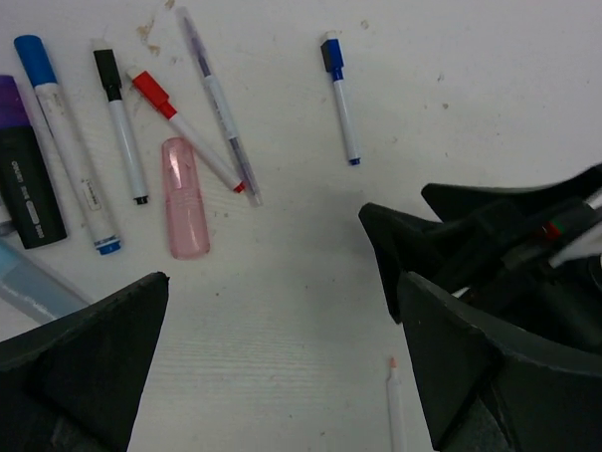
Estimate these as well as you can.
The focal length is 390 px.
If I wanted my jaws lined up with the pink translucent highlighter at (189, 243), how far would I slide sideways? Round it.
7 cm to the left.
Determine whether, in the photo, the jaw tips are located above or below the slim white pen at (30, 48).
Below.
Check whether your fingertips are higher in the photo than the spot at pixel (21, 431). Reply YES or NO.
YES.
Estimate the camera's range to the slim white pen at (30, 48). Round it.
About 24 cm.
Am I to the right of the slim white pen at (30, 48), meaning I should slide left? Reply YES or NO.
YES.
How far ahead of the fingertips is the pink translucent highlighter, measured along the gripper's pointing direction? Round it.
About 8 cm.
